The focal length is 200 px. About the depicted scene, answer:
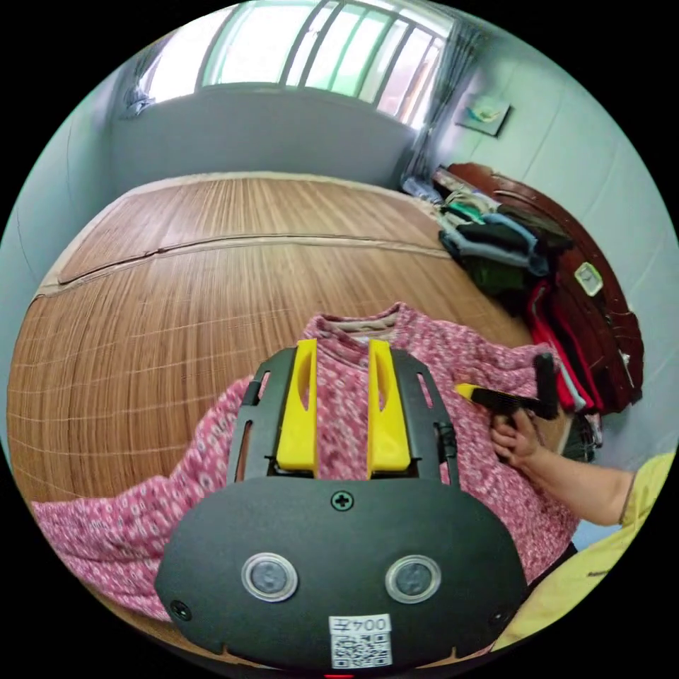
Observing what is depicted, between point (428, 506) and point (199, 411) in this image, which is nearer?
point (428, 506)

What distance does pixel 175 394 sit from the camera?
0.216 meters

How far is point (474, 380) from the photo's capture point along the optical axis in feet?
1.149

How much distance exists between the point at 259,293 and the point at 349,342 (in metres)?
0.197

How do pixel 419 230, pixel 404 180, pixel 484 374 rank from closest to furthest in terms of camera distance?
1. pixel 484 374
2. pixel 419 230
3. pixel 404 180

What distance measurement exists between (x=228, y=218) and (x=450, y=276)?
757 millimetres

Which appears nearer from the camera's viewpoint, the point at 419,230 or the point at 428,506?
the point at 428,506

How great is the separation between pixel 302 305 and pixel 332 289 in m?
0.081

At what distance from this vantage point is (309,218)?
0.568 m

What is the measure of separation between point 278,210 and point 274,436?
28.19 inches

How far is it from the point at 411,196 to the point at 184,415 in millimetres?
2006

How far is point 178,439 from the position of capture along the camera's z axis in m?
0.189

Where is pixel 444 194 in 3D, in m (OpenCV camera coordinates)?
(0.935, -1.382, 1.355)

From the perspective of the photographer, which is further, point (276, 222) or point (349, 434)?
point (276, 222)

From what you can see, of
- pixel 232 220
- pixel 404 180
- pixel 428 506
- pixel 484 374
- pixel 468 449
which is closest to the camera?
pixel 428 506

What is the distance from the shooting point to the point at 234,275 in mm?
356

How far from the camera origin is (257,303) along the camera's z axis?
336 millimetres

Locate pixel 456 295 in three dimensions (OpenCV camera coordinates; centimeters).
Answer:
(36.6, -16.3, 56.3)

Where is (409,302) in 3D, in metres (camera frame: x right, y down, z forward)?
(0.163, -0.107, 0.459)

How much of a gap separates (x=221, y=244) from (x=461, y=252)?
808 mm

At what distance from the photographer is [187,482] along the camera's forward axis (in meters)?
0.134

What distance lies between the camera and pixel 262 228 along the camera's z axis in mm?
471

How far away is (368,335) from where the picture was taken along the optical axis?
32.3 centimetres
